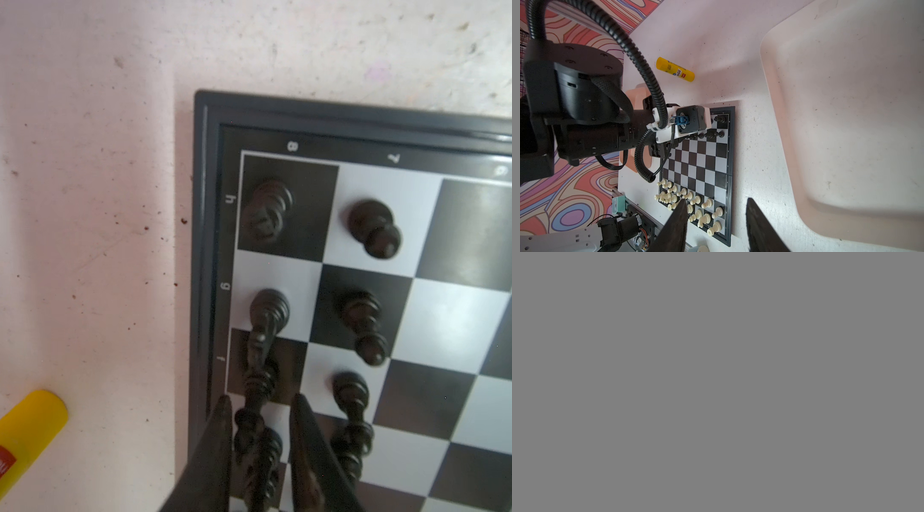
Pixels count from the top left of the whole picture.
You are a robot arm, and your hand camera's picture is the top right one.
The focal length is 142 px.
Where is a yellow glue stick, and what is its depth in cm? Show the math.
Position in the image: (675, 69)
Endpoints: (656, 61), (693, 79)
Size in the image = sqrt((693 - 656)^2 + (79 - 61)^2) = 41 px
Actual size: about 9.8 cm
Distance from the camera = focal length * actual size / size in the image = 142 * 9.8 / 41 = 33.9 cm
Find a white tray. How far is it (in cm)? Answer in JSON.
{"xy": [847, 109], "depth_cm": 18.6}
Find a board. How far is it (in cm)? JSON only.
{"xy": [710, 161], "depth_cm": 30.4}
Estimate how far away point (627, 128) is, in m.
0.202
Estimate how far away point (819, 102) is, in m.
0.206
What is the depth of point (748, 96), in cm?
27.9
